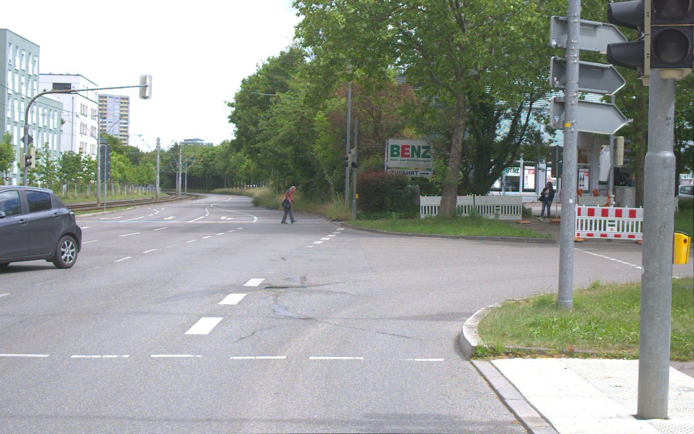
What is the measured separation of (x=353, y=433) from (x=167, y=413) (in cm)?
149

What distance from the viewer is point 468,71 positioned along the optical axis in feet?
155

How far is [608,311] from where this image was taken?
567 inches

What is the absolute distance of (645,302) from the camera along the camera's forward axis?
15.9 m

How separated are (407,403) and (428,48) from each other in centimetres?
3870

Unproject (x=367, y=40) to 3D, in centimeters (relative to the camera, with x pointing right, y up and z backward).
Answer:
(87, 657, -4772)

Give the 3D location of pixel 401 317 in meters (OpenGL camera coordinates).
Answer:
(0.67, -1.23, -14.74)

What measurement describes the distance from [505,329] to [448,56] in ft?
110

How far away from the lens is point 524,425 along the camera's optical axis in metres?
8.18

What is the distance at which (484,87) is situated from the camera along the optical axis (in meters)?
49.4

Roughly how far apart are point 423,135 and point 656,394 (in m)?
50.8

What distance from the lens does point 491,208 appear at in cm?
4911

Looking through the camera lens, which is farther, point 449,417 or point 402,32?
point 402,32

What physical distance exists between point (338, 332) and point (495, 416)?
15.7ft

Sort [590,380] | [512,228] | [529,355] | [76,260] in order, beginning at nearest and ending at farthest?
[590,380] < [529,355] < [76,260] < [512,228]

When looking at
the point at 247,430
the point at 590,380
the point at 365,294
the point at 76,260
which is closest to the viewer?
the point at 247,430

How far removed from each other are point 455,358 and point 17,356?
401 centimetres

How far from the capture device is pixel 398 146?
55260 millimetres

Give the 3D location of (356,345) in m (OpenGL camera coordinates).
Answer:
(0.12, -1.30, -12.17)

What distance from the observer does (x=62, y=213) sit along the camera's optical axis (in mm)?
21841

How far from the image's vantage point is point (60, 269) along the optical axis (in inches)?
878

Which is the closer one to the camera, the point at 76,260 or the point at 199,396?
the point at 199,396

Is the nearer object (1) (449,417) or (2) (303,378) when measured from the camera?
(1) (449,417)
